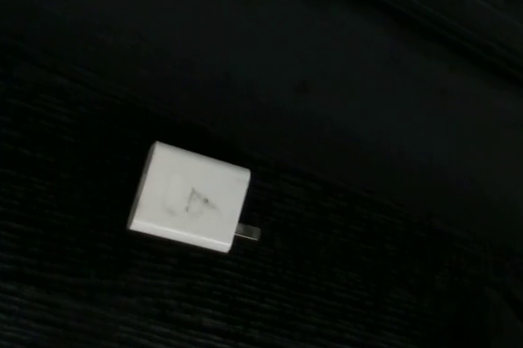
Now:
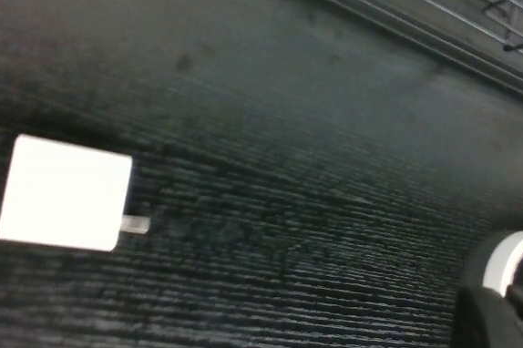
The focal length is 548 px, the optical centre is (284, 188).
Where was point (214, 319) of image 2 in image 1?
[308, 332]
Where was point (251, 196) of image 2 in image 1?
[353, 217]
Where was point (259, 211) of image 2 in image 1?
[359, 233]
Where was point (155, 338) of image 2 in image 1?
[253, 342]
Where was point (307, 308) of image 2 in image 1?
[399, 334]
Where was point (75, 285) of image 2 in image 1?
[187, 282]
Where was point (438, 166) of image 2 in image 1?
out of view
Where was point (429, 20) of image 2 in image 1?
out of view
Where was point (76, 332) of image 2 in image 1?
[184, 326]
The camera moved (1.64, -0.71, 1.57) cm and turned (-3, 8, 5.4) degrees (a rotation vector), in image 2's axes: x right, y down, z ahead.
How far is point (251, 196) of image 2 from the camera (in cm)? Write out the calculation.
Same point in image 1: (353, 217)
Lens distortion: small
With the camera's turn undone = (353, 217) rotated by (3, -8, -5.4) degrees = (277, 185)
Shift in x = 277 - 251 = 26 px
Pixels from centre = 277 - 284 = -7 px
Depth = (focal length * move right - pixels from centre * move ahead) / shift = (548 * 1.64 - (-7) * 1.57) / 26 = (898.72 - (-10.99)) / 26 = 909.71 / 26 = 35.0 cm
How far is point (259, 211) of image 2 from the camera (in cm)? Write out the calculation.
Same point in image 1: (359, 233)
Lens distortion: small
With the camera's turn undone = (359, 233) rotated by (3, -8, -5.4) degrees = (285, 200)
Shift in x = 285 - 259 = 26 px
Pixels from centre = 285 - 284 = 1 px
Depth = (focal length * move right - pixels from centre * move ahead) / shift = (548 * 1.64 - 1 * 1.57) / 26 = (898.72 - 1.57) / 26 = 897.15 / 26 = 34.5 cm
